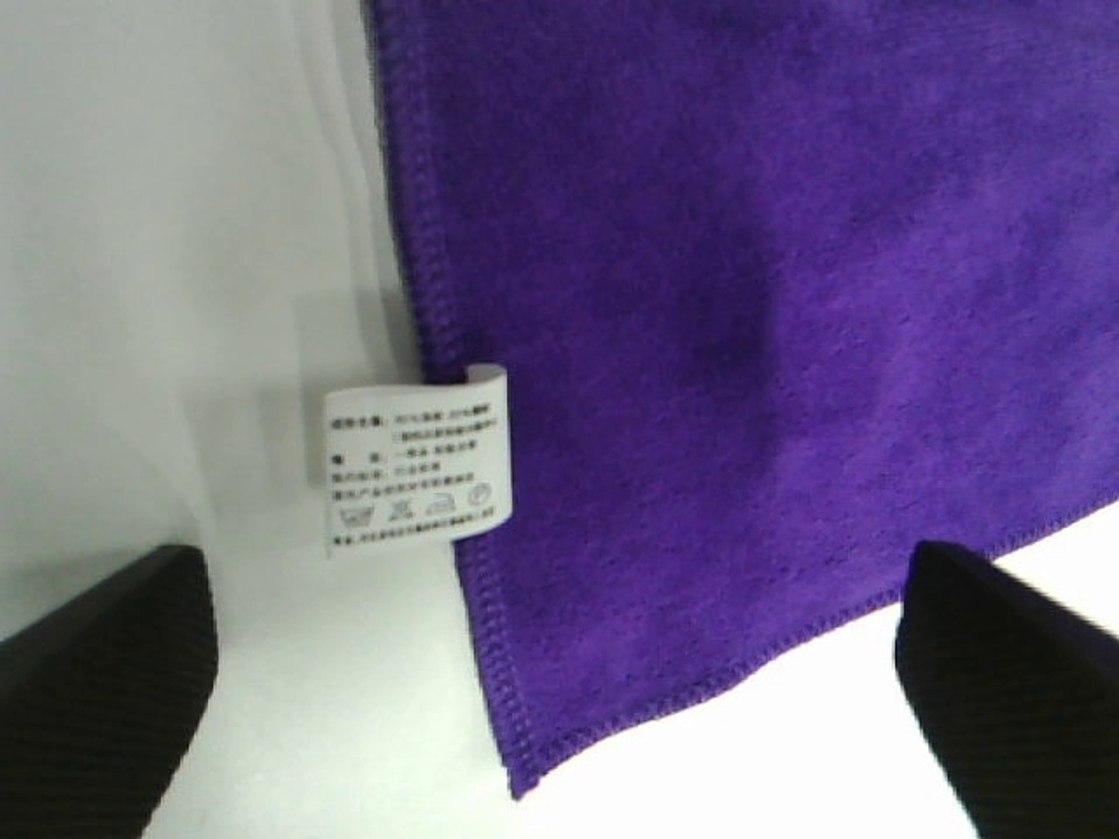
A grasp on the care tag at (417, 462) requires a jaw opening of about three centimetres.
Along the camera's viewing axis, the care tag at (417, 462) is twelve centimetres out.
